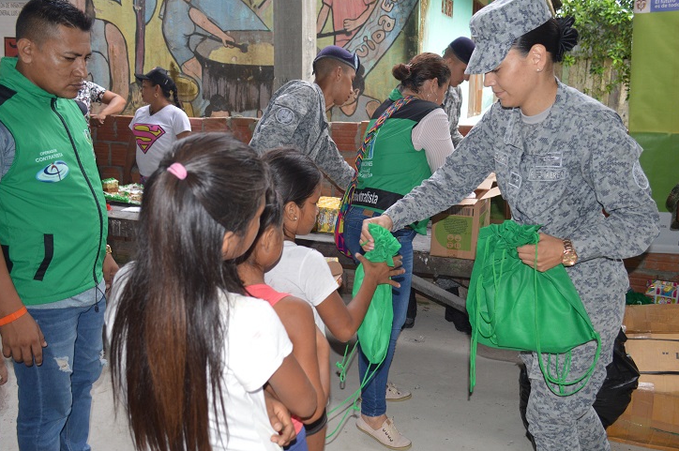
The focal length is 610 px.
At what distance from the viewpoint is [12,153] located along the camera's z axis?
2177mm

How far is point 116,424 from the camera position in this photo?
3553mm

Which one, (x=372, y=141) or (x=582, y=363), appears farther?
(x=372, y=141)

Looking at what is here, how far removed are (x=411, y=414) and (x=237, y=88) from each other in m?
7.73

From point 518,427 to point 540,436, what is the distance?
1259mm

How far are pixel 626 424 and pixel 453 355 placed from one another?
143 cm

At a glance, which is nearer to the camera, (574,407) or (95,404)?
(574,407)

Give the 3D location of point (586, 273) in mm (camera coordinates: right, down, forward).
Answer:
(926, 179, 2262)

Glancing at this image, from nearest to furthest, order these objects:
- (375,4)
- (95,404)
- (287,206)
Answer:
(287,206)
(95,404)
(375,4)

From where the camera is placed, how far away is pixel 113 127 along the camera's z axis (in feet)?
20.8

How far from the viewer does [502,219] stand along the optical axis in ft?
16.6

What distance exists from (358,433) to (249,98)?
772cm

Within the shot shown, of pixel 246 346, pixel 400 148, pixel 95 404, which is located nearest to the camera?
pixel 246 346

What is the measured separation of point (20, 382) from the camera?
2.37m

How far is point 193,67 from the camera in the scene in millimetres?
10212

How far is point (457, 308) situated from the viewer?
415 cm

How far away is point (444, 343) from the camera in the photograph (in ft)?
15.5

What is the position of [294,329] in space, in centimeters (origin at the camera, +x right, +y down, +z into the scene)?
(-12, 28, 164)

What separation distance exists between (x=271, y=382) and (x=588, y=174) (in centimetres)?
139

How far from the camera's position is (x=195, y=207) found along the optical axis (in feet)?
4.23

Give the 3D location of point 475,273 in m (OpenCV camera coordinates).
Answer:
(0.52, 0.18, 2.30)

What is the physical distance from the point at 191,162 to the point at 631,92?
3.96m

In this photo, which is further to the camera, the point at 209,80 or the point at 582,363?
the point at 209,80
